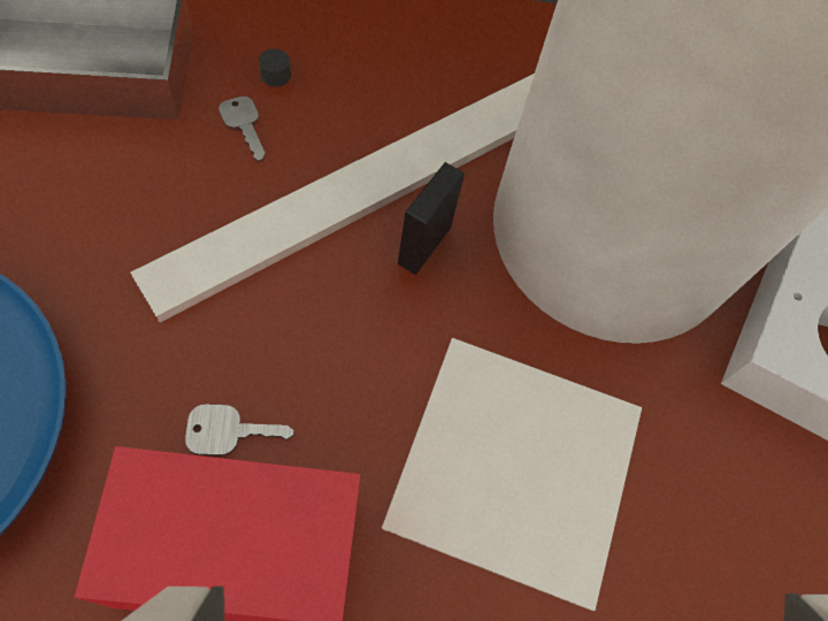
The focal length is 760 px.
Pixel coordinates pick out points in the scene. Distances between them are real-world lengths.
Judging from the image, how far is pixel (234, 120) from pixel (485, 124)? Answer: 14.0 centimetres
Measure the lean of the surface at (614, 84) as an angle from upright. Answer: 0°
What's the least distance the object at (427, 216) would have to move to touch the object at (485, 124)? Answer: 2.0 centimetres
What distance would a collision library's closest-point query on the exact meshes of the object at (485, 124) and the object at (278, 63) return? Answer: 7.0 centimetres
